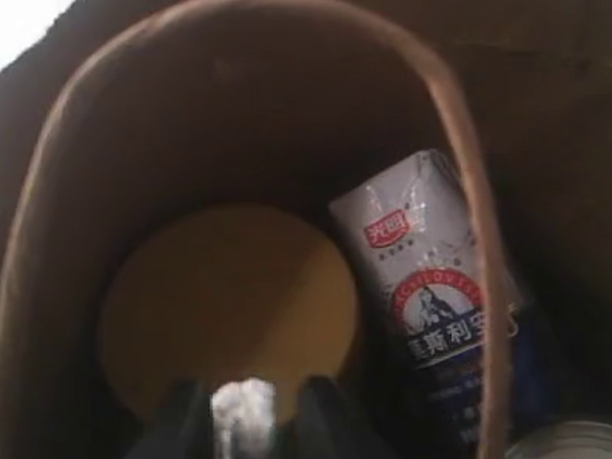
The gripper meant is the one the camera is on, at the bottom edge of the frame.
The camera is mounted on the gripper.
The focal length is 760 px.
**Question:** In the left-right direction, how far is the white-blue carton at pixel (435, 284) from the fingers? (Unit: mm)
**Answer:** 66 mm right.

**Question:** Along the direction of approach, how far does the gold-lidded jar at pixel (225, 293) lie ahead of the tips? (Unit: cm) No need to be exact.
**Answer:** 14 cm.

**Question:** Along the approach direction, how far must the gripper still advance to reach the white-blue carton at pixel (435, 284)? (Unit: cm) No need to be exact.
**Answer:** 13 cm.

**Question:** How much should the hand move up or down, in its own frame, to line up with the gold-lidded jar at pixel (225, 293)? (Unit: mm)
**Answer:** 37 mm down.

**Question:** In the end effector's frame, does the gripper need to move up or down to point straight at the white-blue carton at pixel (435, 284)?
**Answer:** Down.

